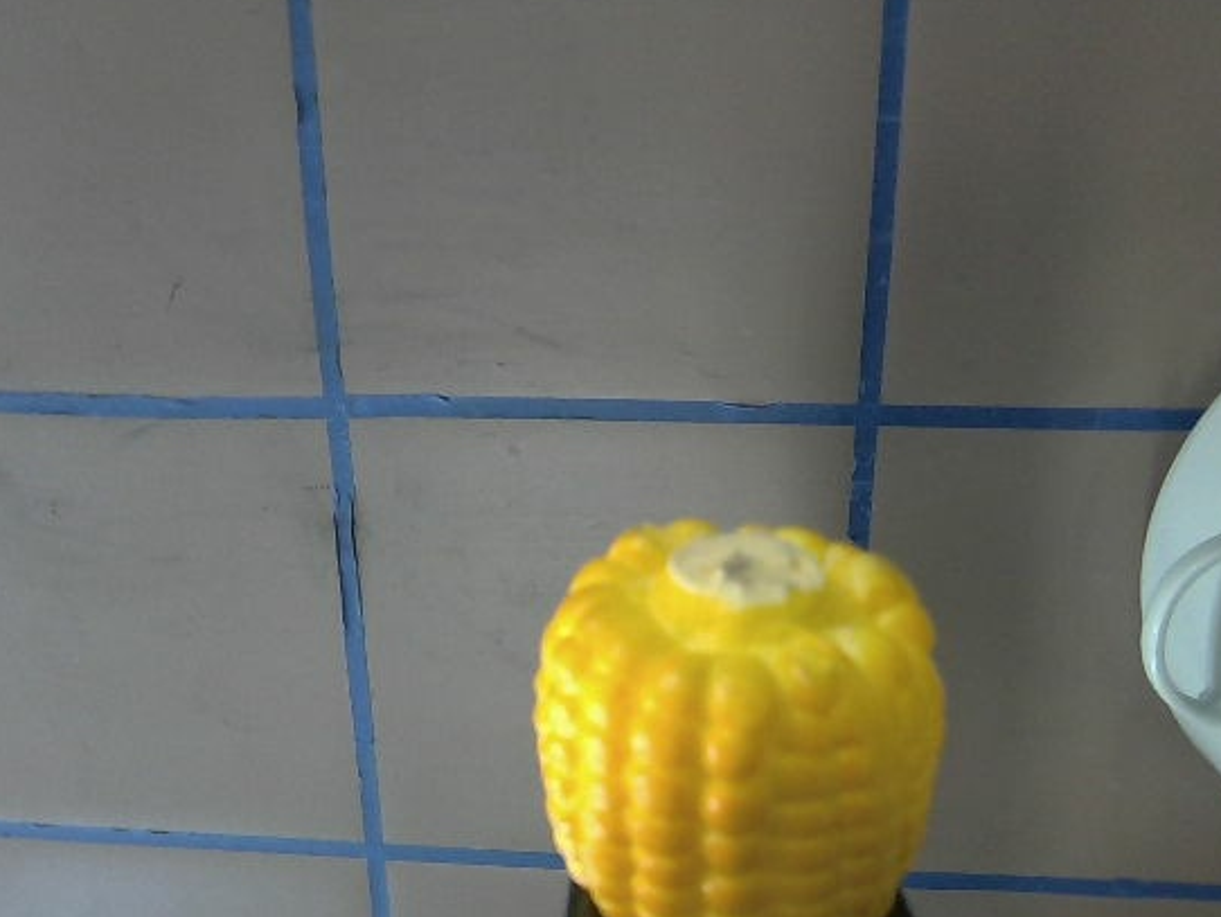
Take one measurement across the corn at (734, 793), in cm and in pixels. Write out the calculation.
Physical size ≈ 4.5 cm
Opposite edges: (546, 793), (929, 793)
Apparent size = 929 - 546 = 383 px
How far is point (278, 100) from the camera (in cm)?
43.9
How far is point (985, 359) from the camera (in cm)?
44.6
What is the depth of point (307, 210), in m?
0.452
